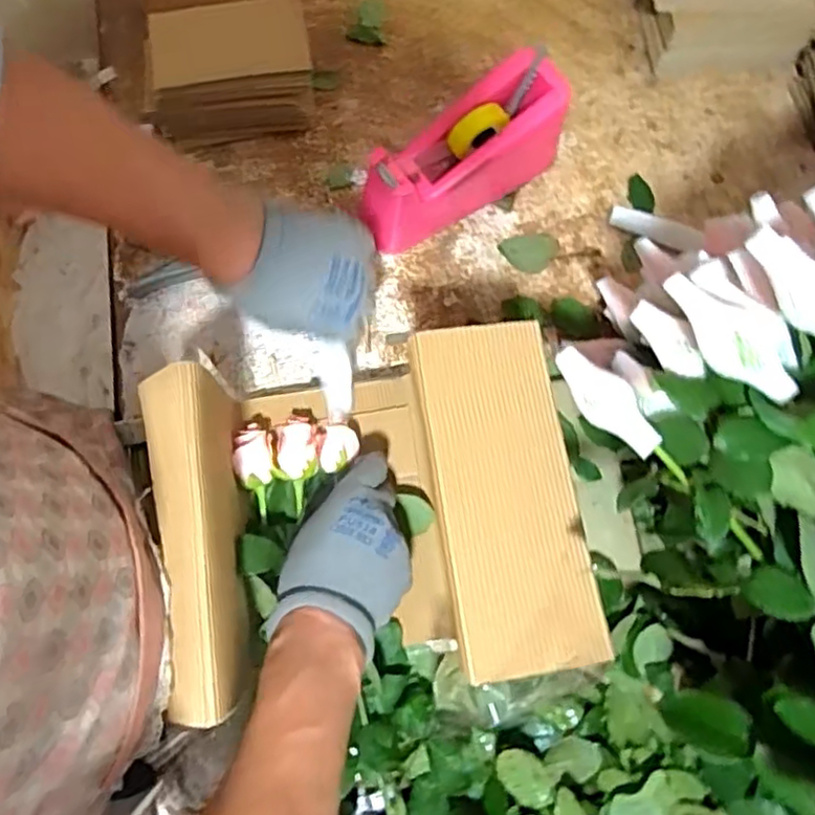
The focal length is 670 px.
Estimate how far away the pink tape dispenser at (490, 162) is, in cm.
60.3
